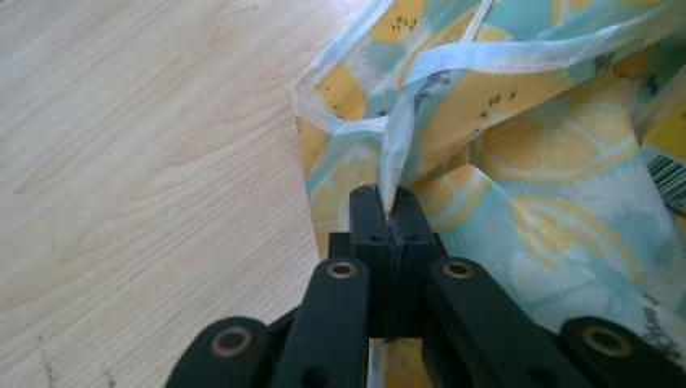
### I'm checking: the white drawstring seen at 397,146 further than 2.8 inches from the camera? (Y/N)
Y.

### How much farther off is the spot at pixel 264,18 than the spot at pixel 209,304?
2.2 inches.

### Which one's nearer, the spot at pixel 65,154 or the fruit-print bag seen at 516,152?
The fruit-print bag seen at 516,152.

